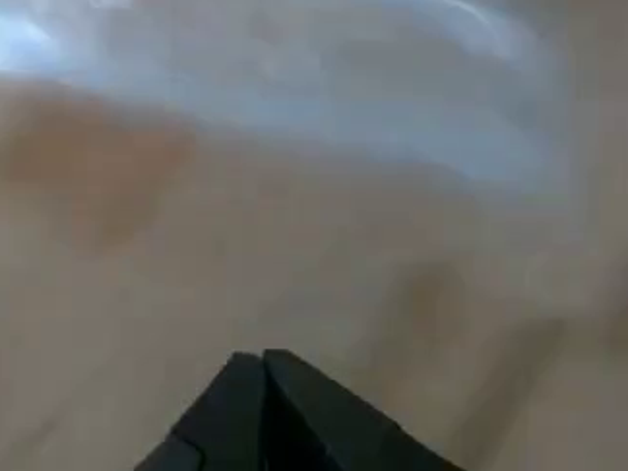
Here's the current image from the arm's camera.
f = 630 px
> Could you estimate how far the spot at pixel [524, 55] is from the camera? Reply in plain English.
The spot at pixel [524, 55] has a depth from the camera of 12 cm.
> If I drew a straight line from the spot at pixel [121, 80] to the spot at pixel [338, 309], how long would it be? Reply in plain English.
Straight-line distance, the spot at pixel [121, 80] to the spot at pixel [338, 309]: 6 cm.
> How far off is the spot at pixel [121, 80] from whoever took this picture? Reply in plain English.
From where the picture was taken, the spot at pixel [121, 80] is about 11 cm away.
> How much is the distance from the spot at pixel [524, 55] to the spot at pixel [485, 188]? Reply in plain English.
The 3D distance between the spot at pixel [524, 55] and the spot at pixel [485, 188] comes to 3 cm.
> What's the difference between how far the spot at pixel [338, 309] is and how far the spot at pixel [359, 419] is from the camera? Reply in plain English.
The extra depth of the spot at pixel [338, 309] over the spot at pixel [359, 419] is 3 cm.
